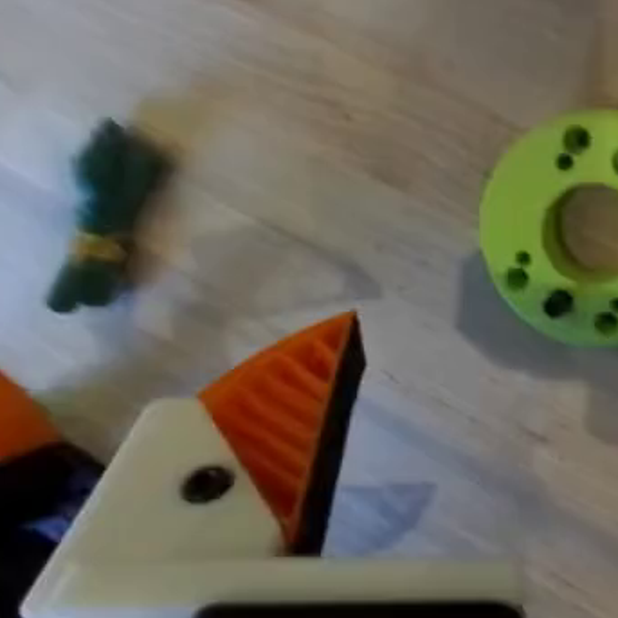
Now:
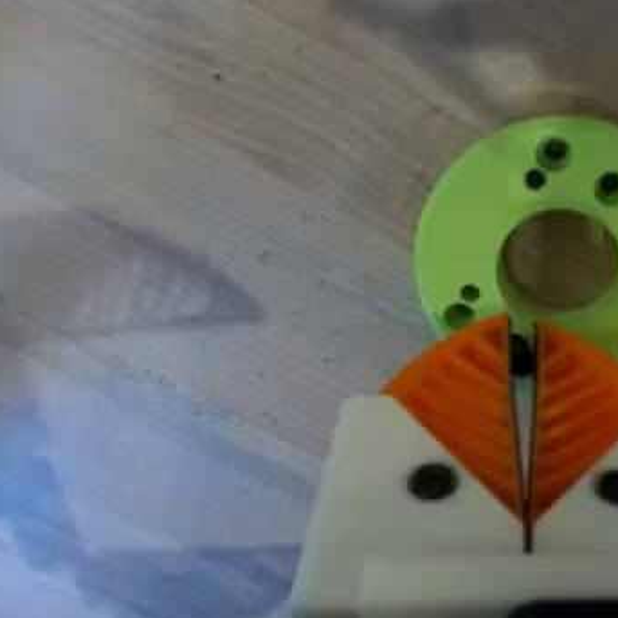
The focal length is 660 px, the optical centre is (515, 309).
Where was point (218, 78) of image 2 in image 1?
[348, 118]
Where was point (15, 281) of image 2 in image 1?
[222, 278]
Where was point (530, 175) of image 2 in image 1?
[560, 159]
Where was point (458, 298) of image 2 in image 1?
[514, 263]
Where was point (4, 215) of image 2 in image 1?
[216, 230]
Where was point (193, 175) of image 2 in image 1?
[332, 189]
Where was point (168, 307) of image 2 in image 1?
[318, 291]
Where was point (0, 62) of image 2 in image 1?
[215, 123]
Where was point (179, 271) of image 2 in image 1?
[325, 262]
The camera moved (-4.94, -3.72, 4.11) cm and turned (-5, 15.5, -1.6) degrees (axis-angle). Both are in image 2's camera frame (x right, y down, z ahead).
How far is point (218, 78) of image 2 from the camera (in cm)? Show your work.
In image 1: (348, 118)
Lens distortion: small
With the camera's turn undone = (348, 118) rotated by (5, -15.5, 1.6) degrees = (136, 19)
Disparity in x = 136 - 218 = -82 px
Pixels from centre = 136 - 515 = -379 px
Depth = (focal length · move right - pixels from centre · move ahead) / disparity = (660 · (-4.94) - (-379) · 4.11) / (-82) = (-3260.4 - (-1557.69)) / (-82) = -1702.71 / (-82) = 20.8 cm
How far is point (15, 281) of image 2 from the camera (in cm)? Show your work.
In image 1: (222, 278)
Lens distortion: small
With the camera's turn undone = (222, 278) rotated by (5, -15.5, 1.6) degrees = (-30, 196)
Disparity in y = 196 - 281 = -85 px
Pixels from centre = 196 - 309 = -113 px
Depth = (focal length · move down - pixels from centre · move ahead) / disparity = (660 · (-3.72) - (-113) · 4.11) / (-85) = (-2455.2 - (-464.43)) / (-85) = -1990.77 / (-85) = 23.4 cm
